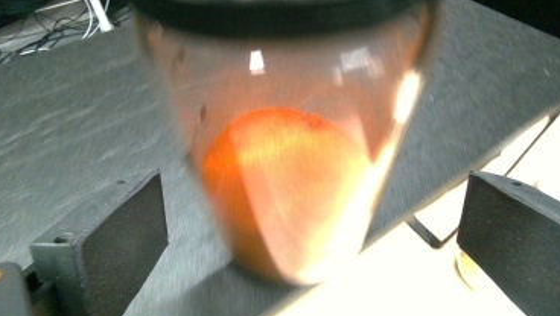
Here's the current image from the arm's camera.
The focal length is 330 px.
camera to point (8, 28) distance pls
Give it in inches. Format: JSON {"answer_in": 71.6}
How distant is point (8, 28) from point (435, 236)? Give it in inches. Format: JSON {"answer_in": 92.1}
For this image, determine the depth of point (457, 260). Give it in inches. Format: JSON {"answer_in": 14.7}
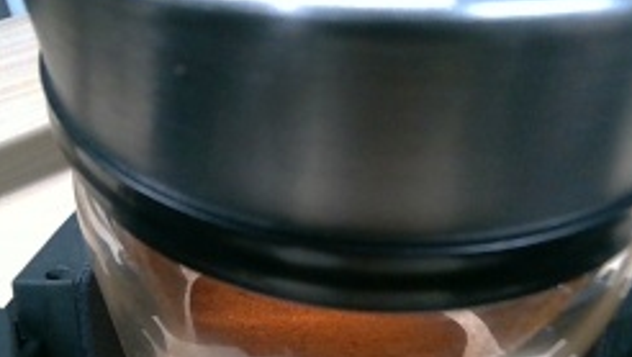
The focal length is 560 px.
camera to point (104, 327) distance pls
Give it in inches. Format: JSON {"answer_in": 3.0}
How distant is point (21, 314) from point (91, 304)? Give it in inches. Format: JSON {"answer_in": 0.4}
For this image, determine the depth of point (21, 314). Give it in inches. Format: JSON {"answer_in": 2.8}
